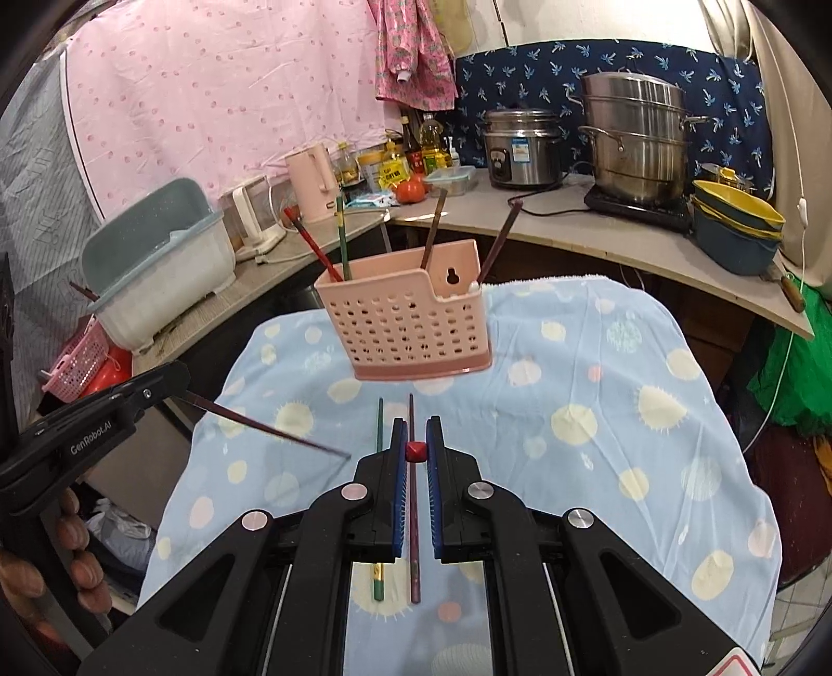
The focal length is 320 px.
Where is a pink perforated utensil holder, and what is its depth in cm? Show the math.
Pixel: (403, 320)
Edge pixels: (335, 327), (483, 303)
Size in the image = sqrt((483 - 335)^2 + (327 - 303)^2) = 150 px
Actual size ≈ 17.9 cm
Depth = focal length * actual size / size in the image = 320 * 17.9 / 150 = 38.2 cm
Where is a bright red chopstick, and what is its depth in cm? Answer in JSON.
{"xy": [322, 254], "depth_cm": 38.3}
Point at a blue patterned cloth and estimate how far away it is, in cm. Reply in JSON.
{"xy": [489, 85], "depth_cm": 88.8}
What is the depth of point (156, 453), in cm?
56.2
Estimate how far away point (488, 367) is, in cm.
39.5
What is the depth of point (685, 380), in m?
0.285
